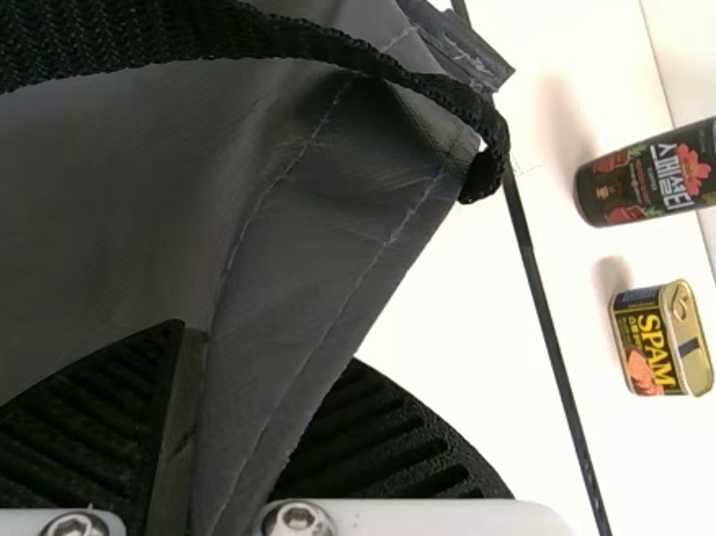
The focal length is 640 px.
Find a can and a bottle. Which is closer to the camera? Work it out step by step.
Can: at (656, 324), depth: about 52.6 cm
Bottle: at (697, 165), depth: about 46.7 cm
Compare the depths: 46.7 < 52.6
Closer: bottle
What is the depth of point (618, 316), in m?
0.55
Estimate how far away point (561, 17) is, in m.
0.58
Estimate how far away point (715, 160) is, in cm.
45.7
